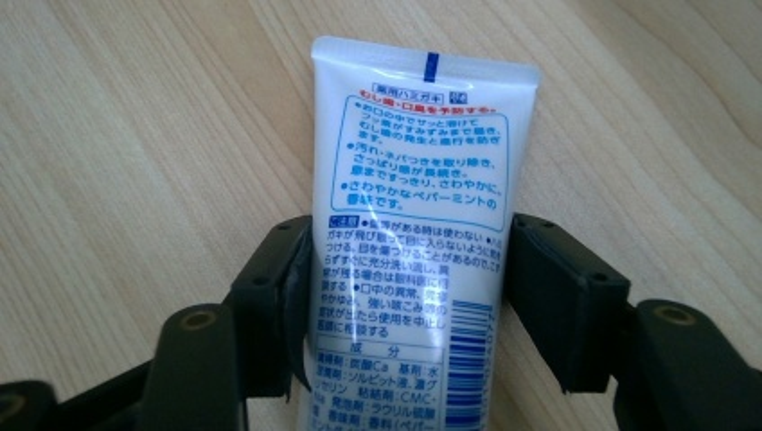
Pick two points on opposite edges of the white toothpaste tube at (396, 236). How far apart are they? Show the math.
Real size ≈ 4.1 cm
Opposite edges: (314, 233), (506, 240)
Size in the image = sqrt((506 - 314)^2 + (240 - 233)^2) = 192 px
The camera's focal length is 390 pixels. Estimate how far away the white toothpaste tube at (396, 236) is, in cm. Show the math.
Distance from the camera = focal length * real size / size in the image = 390 * 4.1 / 192 = 8.3 cm
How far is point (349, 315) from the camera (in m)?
0.08
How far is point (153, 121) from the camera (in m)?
0.11
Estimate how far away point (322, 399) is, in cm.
7.6
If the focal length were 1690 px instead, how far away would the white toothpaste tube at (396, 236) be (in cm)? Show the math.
Distance from the camera = focal length * real size / size in the image = 1690 * 4.1 / 192 = 36.1 cm
